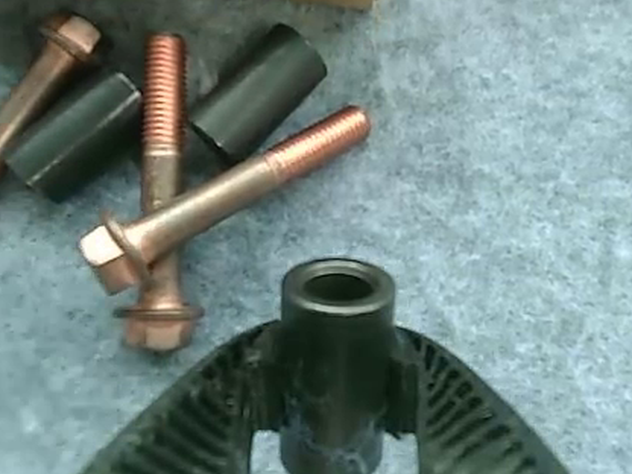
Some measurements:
The range from the camera to point 303,458 is 11.5 cm.
From where the picture was taken, point 91,395 is about 17.1 cm away.
The distance between the lens and point 488,312 is 16.7 cm.
The z-distance from the camera to point 219,113 is 16.6 cm.
The depth of point 467,184 is 17.2 cm.
